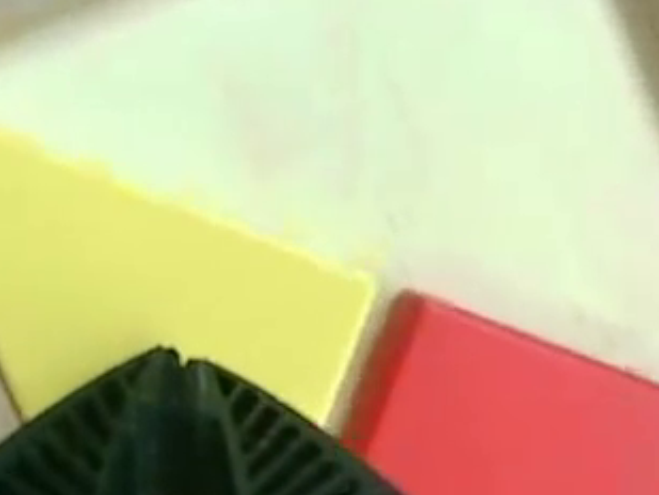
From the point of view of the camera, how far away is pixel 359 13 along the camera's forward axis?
128mm

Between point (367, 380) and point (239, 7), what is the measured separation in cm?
5.3

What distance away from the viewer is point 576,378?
0.444 ft

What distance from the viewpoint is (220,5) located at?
0.405ft

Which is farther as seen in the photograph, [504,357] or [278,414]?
[504,357]

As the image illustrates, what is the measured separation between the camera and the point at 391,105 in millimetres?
131

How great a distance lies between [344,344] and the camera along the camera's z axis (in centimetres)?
13.0

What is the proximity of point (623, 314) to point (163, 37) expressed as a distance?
7.5cm

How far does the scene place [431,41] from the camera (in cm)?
13.1

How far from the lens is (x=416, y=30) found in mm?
130

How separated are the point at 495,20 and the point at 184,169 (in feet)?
0.154

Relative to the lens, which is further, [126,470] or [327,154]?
[327,154]

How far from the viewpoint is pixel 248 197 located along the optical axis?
128 mm

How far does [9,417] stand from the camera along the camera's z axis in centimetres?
12.1

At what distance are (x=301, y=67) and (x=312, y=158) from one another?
12mm

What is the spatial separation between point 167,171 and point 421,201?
1.38 inches

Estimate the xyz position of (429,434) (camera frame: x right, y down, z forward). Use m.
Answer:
(0.013, 0.025, 0.132)

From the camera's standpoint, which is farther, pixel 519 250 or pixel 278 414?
pixel 519 250

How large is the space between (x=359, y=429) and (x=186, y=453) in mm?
28

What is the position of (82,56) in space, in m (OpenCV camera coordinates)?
(-0.032, -0.025, 0.120)

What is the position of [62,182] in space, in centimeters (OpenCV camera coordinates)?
(-3.3, -0.8, 11.8)
